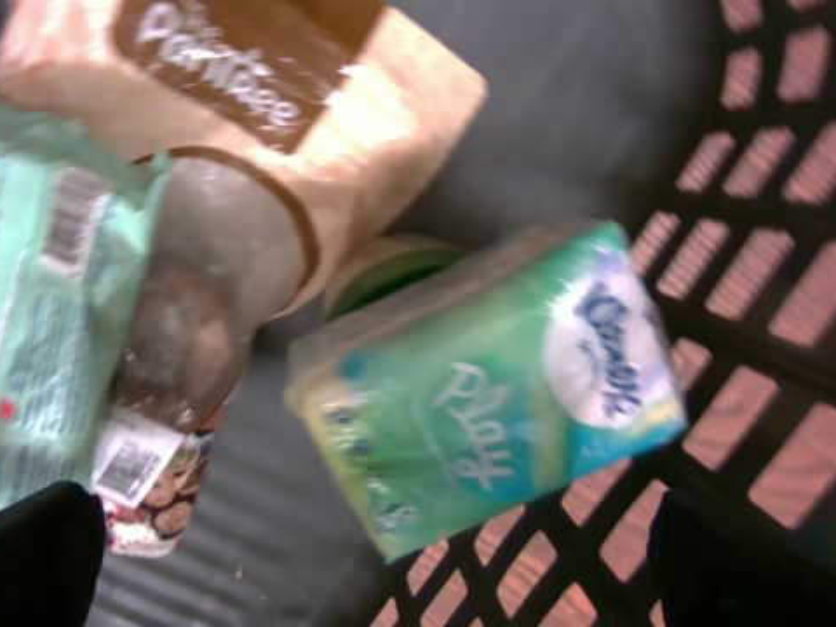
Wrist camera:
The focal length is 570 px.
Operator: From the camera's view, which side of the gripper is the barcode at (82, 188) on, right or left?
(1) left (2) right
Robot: (1) left
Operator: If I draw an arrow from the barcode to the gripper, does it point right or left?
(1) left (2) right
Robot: (2) right
